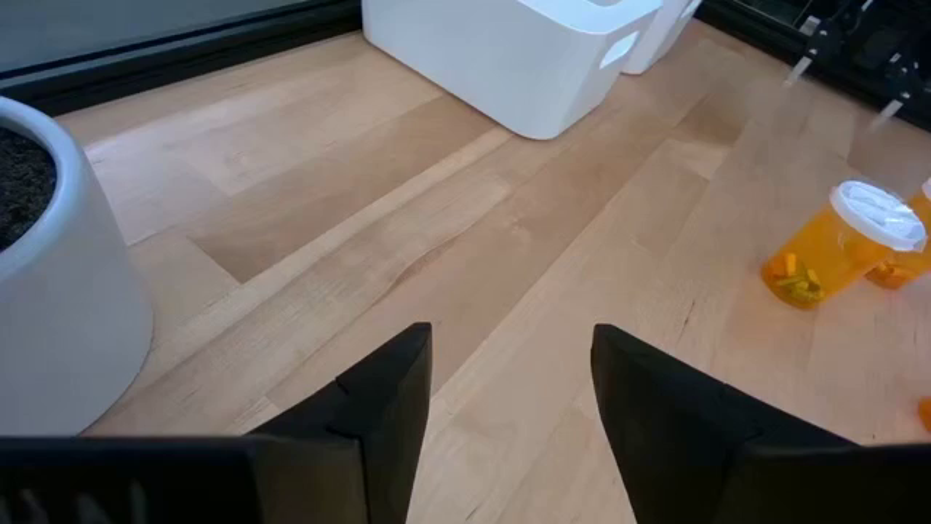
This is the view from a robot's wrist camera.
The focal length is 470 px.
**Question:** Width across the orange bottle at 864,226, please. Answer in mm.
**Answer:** 41 millimetres

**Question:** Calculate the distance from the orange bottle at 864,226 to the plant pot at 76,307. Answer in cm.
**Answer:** 33 centimetres

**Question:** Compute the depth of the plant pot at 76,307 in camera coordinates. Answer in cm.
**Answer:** 13 centimetres

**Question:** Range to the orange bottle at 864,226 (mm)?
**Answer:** 235 millimetres

